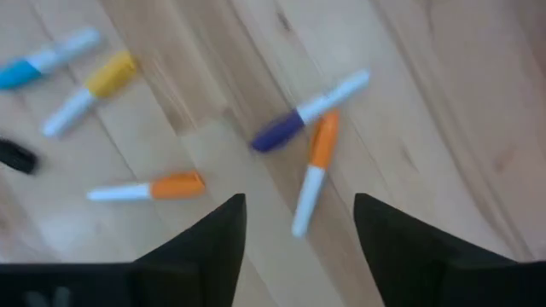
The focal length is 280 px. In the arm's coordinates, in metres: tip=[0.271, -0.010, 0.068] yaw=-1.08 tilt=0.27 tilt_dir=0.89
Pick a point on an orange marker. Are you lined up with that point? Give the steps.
Orange marker: at (315, 170)
Going straight down, the gripper lands at: (302, 169)
Gap right in the picture: about 0.009 m
Gap up in the picture: about 0.000 m
Picture right, in the arm's axes = (cos(yaw), sin(yaw)) = (cos(-1.08), sin(-1.08)) = (0.471, -0.882)
Picture up, in the arm's axes = (-sin(yaw), cos(yaw)) = (0.882, 0.471)
Move = gap right * picture right + gap up * picture up = 0.009 * (0.471, -0.882) + 0.000 * (0.882, 0.471) = (0.004, -0.008) m
Target = tip + move = (0.271, -0.010) + (0.004, -0.008) = (0.275, -0.018) m
Length of the move = sqrt(0.004^2 + (-0.008)^2) = 0.009 m
Lined up (within 0.02 m)? 0.009 < 0.02, so yes
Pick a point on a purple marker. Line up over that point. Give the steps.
Purple marker: at (290, 124)
Going straight down, the gripper lands at: (302, 169)
Gap right in the picture: about -0.008 m
Gap up in the picture: about 0.030 m
Picture right, in the arm's axes = (cos(yaw), sin(yaw)) = (cos(-1.08), sin(-1.08)) = (0.471, -0.882)
Picture up, in the arm's axes = (-sin(yaw), cos(yaw)) = (0.882, 0.471)
Move = gap right * picture right + gap up * picture up = -0.008 * (0.471, -0.882) + 0.030 * (0.882, 0.471) = (0.023, 0.021) m
Target = tip + move = (0.271, -0.010) + (0.023, 0.021) = (0.294, 0.011) m
Length of the move = sqrt(0.023^2 + 0.021^2) = 0.031 m
Lined up before the move (within 0.02 m)? 0.031 >= 0.02, so no
